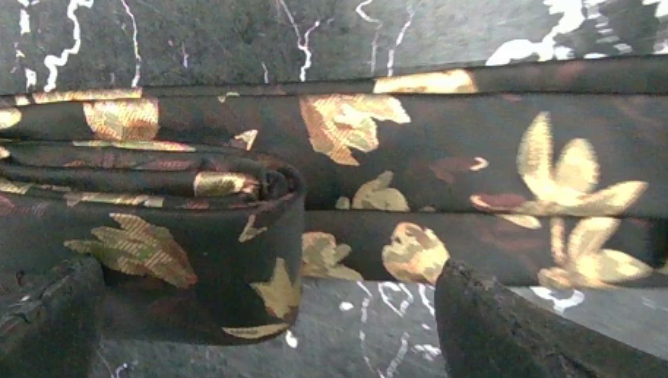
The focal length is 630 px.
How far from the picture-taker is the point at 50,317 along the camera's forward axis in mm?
111

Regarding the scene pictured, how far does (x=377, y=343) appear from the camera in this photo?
0.200 m

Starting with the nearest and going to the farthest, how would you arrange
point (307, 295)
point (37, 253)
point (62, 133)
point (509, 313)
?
point (509, 313) → point (37, 253) → point (62, 133) → point (307, 295)

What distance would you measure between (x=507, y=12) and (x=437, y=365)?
10.8cm

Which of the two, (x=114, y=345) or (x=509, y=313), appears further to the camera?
(x=114, y=345)

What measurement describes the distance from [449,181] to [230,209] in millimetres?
62

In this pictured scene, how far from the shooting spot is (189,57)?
16.9cm

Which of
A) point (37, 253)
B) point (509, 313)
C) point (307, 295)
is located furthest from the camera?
point (307, 295)

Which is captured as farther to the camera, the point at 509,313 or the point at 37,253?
the point at 37,253

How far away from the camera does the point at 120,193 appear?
0.141 m

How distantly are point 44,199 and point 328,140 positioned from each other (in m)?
0.071

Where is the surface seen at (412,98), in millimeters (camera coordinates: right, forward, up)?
(20, 163, 23)

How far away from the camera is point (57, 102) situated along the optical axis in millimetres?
163

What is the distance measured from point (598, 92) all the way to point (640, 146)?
1.7 cm

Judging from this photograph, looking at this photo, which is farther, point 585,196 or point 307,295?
point 307,295

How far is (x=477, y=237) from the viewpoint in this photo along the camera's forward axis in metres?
0.179

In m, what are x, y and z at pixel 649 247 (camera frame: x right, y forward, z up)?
(0.086, 0.180, -0.016)

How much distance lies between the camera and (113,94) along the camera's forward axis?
0.167 meters

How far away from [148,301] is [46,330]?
36 millimetres

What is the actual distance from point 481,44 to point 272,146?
0.061 metres

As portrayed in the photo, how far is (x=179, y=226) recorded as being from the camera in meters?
0.134

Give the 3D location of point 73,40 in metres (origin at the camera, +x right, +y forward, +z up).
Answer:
(-0.071, 0.166, 0.041)

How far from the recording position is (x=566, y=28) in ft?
0.558
